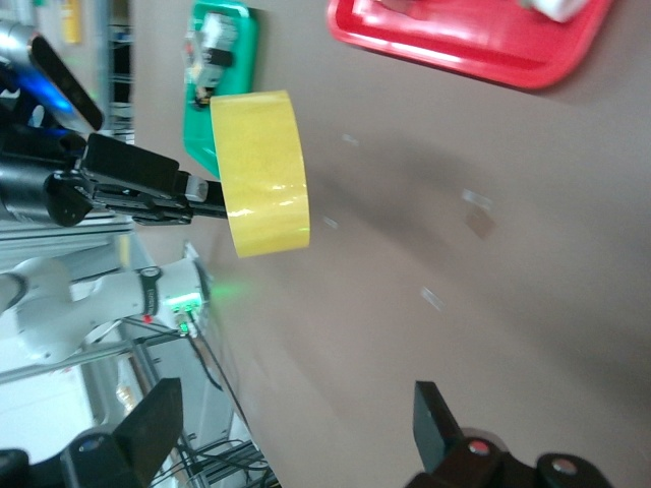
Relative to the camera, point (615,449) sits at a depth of 0.337 m.
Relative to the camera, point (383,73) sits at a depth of 0.488 m.
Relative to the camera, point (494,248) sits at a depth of 0.402 m.
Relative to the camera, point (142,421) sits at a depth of 0.119 m.
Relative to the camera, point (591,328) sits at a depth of 0.341 m.
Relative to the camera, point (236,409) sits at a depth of 0.970 m.
